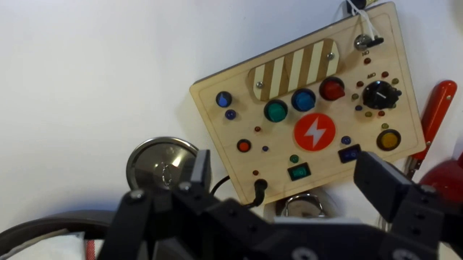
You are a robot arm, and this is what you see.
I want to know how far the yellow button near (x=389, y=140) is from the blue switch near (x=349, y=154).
Roughly 3.7 centimetres in a straight line.
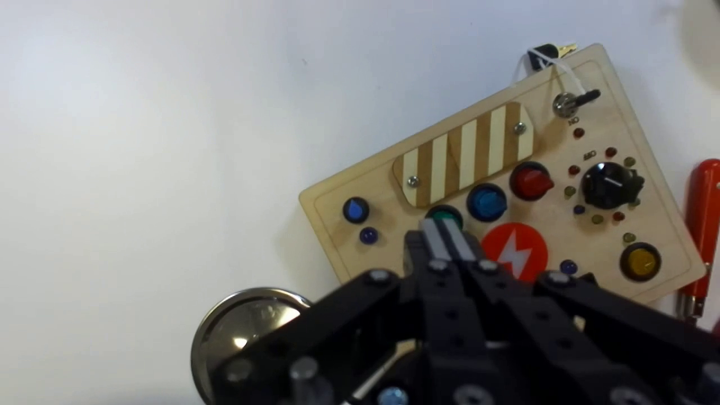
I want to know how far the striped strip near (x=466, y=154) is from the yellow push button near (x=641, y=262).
Roughly 11.3 centimetres in a straight line.
